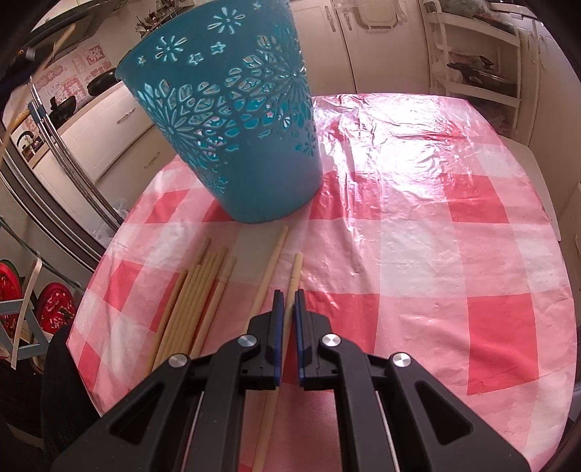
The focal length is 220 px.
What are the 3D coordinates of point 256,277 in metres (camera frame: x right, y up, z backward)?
(-0.023, -0.023, -0.149)

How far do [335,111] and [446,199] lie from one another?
0.685 ft

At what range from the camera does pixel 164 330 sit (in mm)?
142

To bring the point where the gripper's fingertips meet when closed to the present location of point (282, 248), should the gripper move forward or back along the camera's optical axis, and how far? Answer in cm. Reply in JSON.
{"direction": "forward", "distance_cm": 2.9}

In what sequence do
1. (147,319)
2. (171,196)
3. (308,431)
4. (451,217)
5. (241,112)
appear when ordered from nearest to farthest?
1. (308,431)
2. (241,112)
3. (451,217)
4. (147,319)
5. (171,196)

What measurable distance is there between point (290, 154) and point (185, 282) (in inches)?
4.88

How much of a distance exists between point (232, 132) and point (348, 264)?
0.104 m

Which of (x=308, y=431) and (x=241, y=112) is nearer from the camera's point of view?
(x=308, y=431)

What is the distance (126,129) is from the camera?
0.840m

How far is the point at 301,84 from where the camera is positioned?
115 millimetres

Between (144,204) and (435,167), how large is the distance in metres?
0.363

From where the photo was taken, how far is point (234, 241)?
0.177 metres

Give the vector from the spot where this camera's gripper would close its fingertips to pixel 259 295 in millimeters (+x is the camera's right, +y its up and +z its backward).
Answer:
(-21, 3, -10)

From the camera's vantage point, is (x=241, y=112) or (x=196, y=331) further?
(x=196, y=331)

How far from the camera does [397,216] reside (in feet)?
0.472

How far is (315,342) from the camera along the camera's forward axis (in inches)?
3.17

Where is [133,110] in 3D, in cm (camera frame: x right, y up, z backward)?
(-86.4, 73.2, -83.7)

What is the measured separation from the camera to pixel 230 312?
0.455 ft

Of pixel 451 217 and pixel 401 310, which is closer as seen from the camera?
pixel 401 310

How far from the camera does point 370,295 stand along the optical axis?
0.118 metres

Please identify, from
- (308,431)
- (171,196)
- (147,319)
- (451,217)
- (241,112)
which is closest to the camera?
(308,431)

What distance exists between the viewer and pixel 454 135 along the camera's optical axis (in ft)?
0.577

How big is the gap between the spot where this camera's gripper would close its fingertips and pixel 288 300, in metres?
0.004

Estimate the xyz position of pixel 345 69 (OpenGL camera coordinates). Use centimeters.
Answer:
(25.4, 79.5, -77.3)

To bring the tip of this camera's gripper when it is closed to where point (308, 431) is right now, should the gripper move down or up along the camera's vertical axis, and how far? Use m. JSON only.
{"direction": "down", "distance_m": 0.056}

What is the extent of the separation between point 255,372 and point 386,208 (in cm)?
13.7

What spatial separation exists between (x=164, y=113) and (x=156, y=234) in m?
0.163
